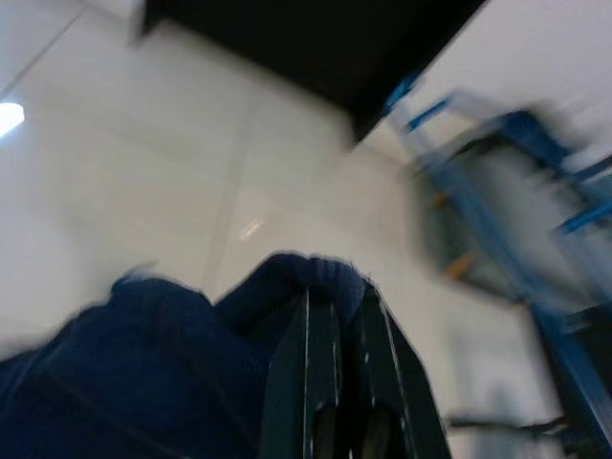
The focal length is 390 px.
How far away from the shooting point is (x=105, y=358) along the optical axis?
118 mm

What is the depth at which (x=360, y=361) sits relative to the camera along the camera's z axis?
76 mm

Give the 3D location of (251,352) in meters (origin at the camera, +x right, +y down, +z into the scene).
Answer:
(-0.015, 0.034, 0.107)

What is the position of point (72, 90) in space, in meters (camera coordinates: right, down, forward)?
(-0.578, -0.335, 0.961)

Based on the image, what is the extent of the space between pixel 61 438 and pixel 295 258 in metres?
0.088

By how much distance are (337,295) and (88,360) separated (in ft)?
0.275

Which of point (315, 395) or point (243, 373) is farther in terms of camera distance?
point (243, 373)

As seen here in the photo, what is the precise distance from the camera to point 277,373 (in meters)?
0.075

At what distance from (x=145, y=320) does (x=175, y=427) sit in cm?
3.3

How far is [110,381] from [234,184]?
935 mm

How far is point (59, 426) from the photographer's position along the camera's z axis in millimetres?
115

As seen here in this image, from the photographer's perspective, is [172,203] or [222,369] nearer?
[222,369]

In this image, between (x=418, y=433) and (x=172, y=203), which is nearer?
(x=418, y=433)

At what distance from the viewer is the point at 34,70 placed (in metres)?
0.945

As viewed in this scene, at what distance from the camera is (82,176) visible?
2.841ft

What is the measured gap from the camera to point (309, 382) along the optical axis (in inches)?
2.76

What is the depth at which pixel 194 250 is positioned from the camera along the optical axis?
0.884 meters
